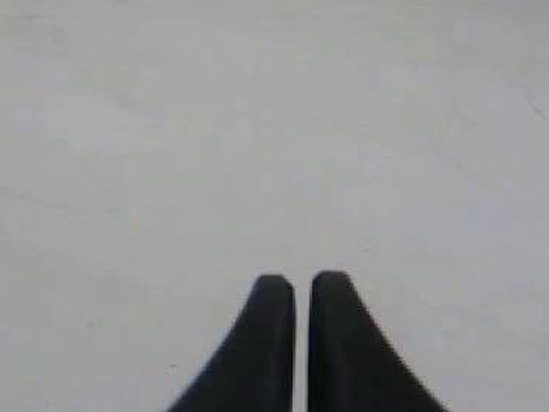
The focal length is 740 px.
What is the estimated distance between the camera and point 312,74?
14.43 inches

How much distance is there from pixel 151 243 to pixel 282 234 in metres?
0.061

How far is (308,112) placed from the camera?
14.09 inches

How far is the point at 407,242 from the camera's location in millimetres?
319

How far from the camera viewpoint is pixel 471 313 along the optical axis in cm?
30.1

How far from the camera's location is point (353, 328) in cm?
9.9

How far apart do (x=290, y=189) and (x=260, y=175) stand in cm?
1.7

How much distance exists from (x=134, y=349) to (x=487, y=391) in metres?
0.146

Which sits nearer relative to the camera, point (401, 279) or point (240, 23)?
point (401, 279)

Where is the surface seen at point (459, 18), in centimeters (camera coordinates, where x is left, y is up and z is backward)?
(-9.2, 9.3, -36.1)

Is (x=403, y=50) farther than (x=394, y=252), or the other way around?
(x=403, y=50)

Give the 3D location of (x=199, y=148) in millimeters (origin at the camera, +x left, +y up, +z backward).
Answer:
(36, 28, -363)

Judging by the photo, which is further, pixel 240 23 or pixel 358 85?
pixel 240 23

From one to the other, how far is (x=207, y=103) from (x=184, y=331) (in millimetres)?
115

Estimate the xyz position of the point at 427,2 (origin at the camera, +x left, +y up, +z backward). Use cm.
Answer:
(-7.8, 10.4, -37.0)

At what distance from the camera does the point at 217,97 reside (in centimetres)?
37.3

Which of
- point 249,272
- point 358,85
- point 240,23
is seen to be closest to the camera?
point 249,272

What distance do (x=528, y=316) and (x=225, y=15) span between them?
0.713 feet

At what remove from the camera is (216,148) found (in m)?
0.361

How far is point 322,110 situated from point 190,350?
125 millimetres

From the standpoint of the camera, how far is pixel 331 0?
0.384m

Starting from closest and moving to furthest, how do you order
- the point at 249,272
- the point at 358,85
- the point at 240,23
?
the point at 249,272
the point at 358,85
the point at 240,23

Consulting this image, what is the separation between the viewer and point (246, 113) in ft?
1.199
